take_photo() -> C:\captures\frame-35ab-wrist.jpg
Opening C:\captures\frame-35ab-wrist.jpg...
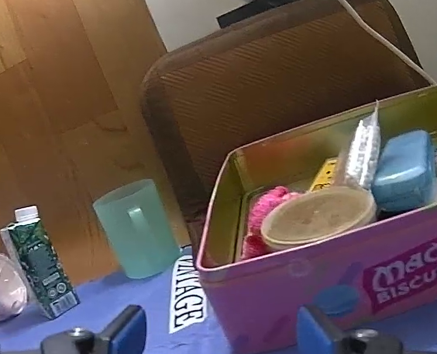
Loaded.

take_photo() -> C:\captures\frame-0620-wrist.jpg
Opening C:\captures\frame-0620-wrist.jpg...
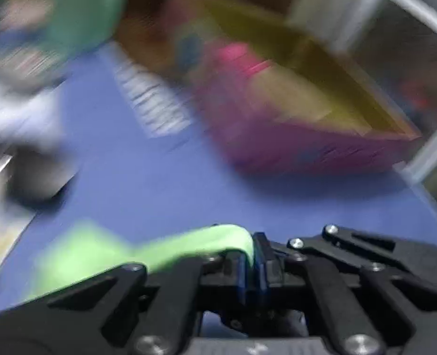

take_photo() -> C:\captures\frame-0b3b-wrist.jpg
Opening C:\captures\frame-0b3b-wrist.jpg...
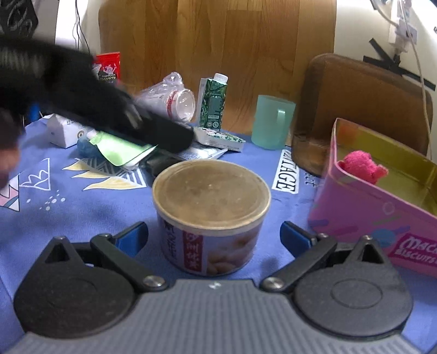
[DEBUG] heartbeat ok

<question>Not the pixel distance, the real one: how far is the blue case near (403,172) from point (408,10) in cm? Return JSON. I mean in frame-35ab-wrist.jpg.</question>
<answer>{"answer_cm": 35.2}</answer>
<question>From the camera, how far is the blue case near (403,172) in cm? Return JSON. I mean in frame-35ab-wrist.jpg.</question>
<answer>{"answer_cm": 30.1}</answer>
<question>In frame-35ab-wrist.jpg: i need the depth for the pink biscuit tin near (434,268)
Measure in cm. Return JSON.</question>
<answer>{"answer_cm": 22.9}</answer>
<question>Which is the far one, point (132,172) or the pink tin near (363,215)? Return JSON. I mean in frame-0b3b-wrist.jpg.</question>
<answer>{"answer": "point (132,172)"}</answer>
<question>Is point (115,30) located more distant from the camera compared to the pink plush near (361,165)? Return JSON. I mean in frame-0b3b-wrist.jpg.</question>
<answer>{"answer": true}</answer>
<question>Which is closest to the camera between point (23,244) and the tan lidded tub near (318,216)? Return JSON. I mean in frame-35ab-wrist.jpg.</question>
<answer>{"answer": "tan lidded tub near (318,216)"}</answer>
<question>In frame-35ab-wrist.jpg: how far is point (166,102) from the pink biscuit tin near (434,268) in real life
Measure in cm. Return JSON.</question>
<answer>{"answer_cm": 38.1}</answer>
